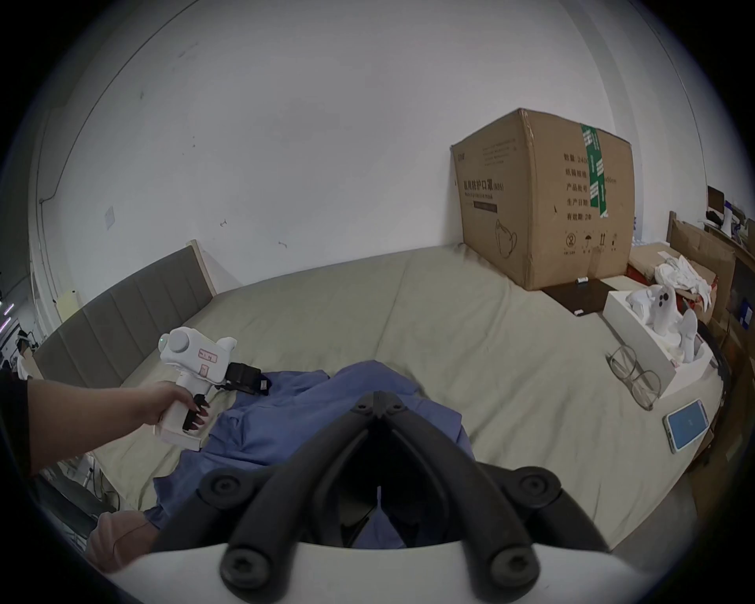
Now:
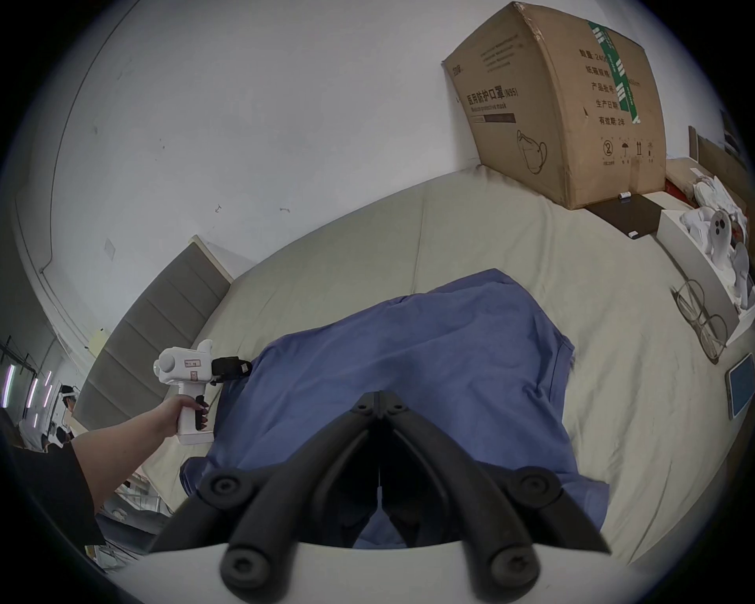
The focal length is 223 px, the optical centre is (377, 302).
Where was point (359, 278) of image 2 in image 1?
[338, 320]
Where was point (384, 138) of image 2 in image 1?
[385, 204]
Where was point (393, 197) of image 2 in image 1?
[380, 257]
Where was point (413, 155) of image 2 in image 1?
[406, 225]
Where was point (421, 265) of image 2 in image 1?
[392, 319]
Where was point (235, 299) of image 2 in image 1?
[215, 312]
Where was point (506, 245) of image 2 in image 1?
[464, 314]
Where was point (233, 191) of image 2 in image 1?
[242, 212]
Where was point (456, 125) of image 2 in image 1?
[449, 204]
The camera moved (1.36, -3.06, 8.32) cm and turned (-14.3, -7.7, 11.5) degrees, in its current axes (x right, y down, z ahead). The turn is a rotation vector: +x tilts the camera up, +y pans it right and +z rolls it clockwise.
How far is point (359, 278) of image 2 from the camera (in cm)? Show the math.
In image 1: (338, 320)
Lens distortion: small
Without the rotation = (338, 320) rotated by (14.3, 7.7, -11.5) degrees = (367, 269)
Shift in y = 269 - 278 = -9 px, too small to triangulate
Depth by eye ≈ 50.2 cm
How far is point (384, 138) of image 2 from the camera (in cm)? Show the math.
In image 1: (385, 204)
Lens distortion: too large to triangulate
Depth by eye ≈ 76.2 cm
